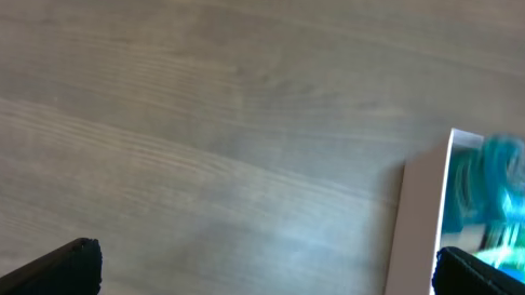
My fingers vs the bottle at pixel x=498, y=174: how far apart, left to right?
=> right by 7.4 inches
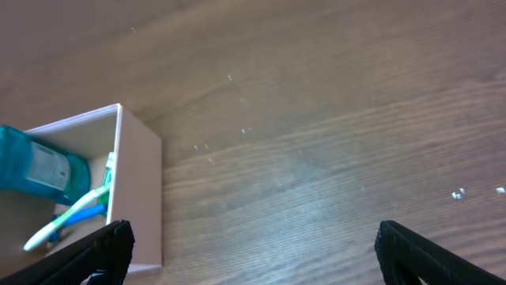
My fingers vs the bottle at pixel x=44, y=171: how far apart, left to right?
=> left by 10.7 inches
